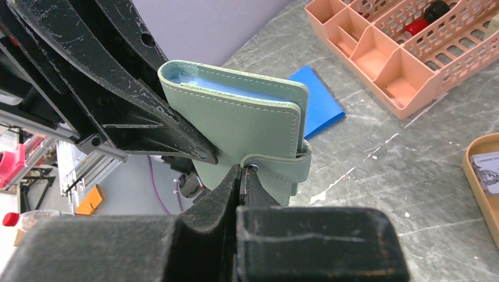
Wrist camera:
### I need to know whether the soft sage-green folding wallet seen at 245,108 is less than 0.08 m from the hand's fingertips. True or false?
true

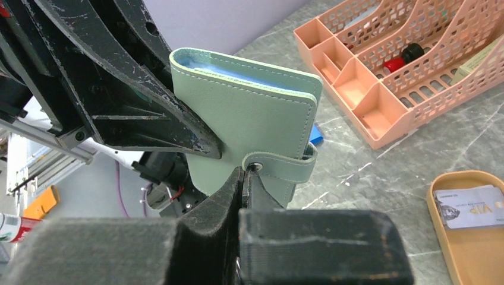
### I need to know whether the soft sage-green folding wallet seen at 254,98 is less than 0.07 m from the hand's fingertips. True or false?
true

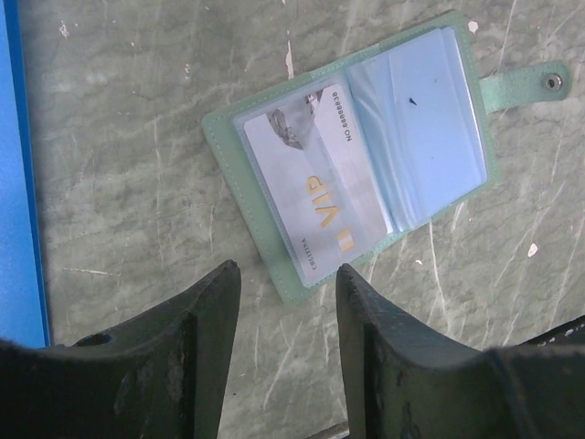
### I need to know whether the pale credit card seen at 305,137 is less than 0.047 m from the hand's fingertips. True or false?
false

